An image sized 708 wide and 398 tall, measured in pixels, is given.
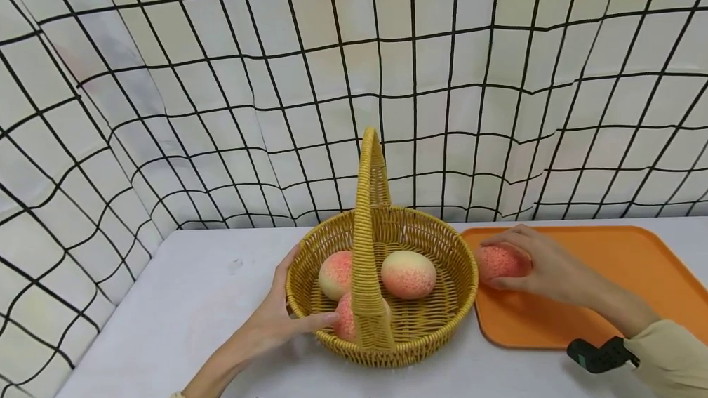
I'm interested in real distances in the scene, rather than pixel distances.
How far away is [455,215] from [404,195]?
110 millimetres

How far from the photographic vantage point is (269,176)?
620 mm

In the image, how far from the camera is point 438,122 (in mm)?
532

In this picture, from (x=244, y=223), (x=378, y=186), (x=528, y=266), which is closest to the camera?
(x=528, y=266)

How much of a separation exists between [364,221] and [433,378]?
0.274 meters

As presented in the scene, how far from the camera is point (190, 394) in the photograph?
0.352m

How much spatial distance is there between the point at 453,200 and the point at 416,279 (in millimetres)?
244

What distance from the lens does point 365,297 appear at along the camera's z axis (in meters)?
0.294

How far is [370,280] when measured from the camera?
288 millimetres

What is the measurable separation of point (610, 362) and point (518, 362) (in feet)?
0.319

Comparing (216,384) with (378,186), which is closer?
(216,384)

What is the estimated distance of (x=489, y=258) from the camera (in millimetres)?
477

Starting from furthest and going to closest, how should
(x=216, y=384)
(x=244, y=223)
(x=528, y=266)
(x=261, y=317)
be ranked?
1. (x=244, y=223)
2. (x=528, y=266)
3. (x=261, y=317)
4. (x=216, y=384)

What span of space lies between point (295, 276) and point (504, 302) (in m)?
0.295

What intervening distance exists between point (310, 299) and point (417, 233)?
20.2 cm

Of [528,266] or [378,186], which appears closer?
[528,266]

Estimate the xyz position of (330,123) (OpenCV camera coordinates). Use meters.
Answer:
(-0.038, -0.135, 0.542)

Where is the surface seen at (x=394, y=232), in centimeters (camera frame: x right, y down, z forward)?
(6.8, 6.3, 58.3)

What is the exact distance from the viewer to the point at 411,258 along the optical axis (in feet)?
1.554

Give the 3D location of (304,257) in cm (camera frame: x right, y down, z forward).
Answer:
(-7.3, 9.5, 51.3)

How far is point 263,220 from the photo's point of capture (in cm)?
70.7

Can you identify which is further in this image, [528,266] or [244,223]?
[244,223]

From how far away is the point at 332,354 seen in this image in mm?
456
